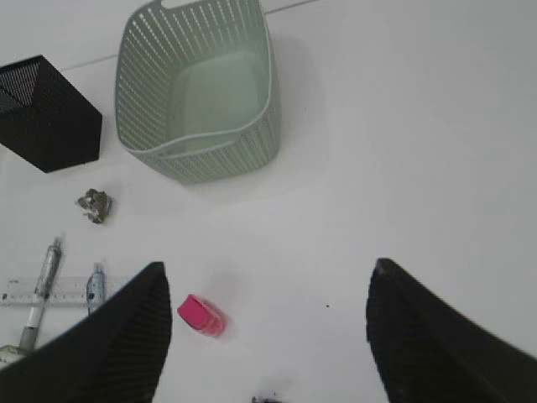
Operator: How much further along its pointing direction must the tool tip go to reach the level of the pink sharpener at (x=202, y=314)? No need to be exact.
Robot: 17 centimetres
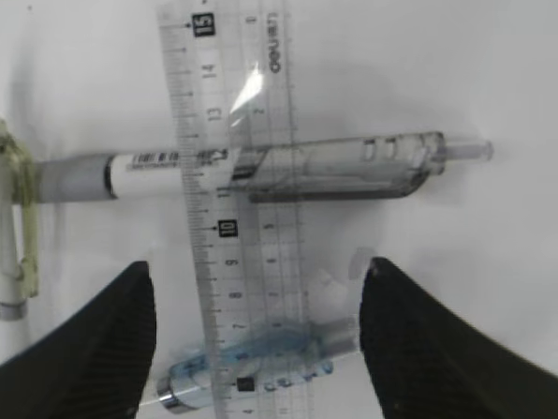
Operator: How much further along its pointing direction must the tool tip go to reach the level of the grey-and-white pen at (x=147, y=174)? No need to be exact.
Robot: 1 centimetre
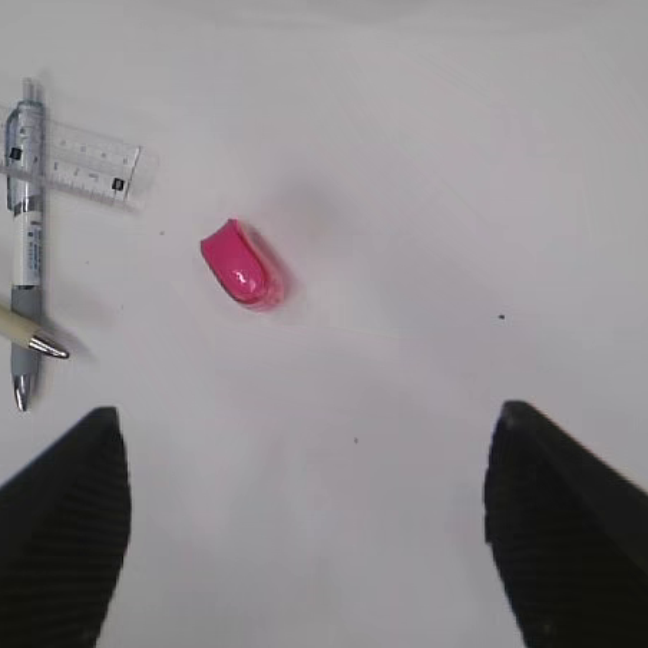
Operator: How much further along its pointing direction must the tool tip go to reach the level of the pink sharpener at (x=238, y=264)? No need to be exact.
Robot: 15 centimetres
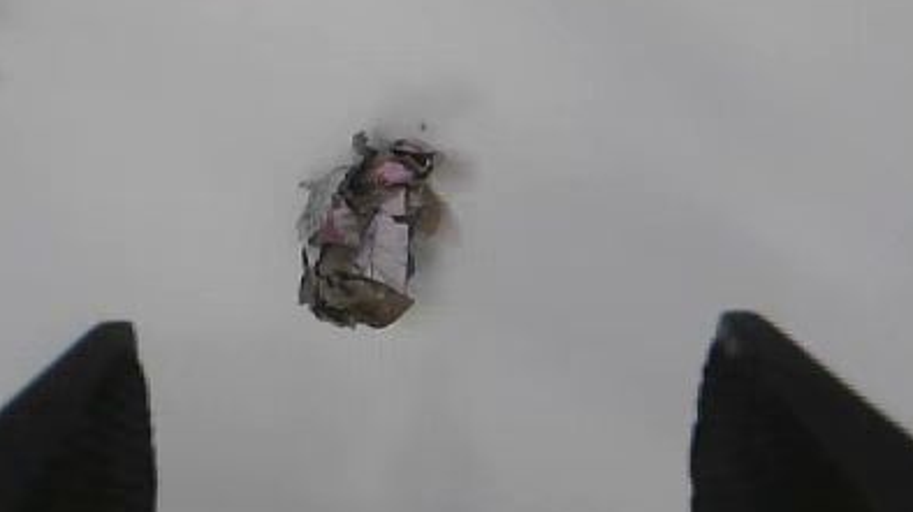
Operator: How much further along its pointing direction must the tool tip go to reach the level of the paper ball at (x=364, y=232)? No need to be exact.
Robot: 15 centimetres
